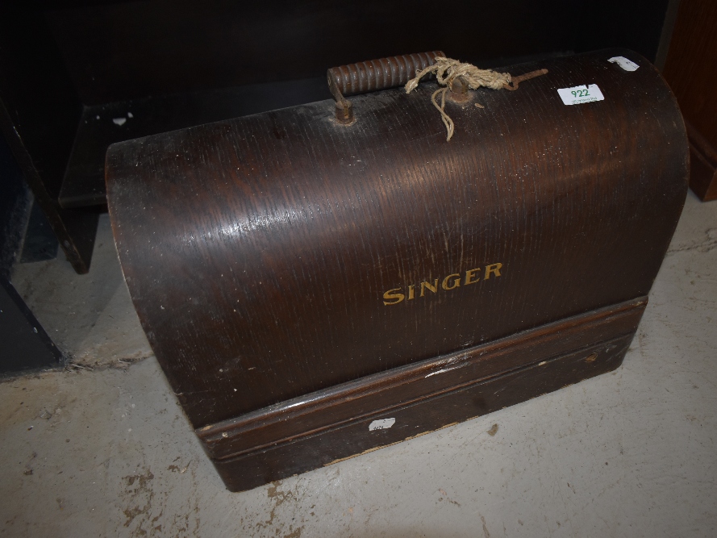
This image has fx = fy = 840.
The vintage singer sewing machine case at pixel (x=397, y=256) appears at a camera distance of 65 centimeters.
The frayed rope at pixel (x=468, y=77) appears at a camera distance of 67 centimeters.
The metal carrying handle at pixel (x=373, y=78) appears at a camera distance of 66 centimeters.
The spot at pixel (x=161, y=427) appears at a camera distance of 85 centimeters.
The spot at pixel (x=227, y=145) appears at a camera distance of 64 centimeters.
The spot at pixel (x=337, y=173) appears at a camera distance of 63 centimeters.
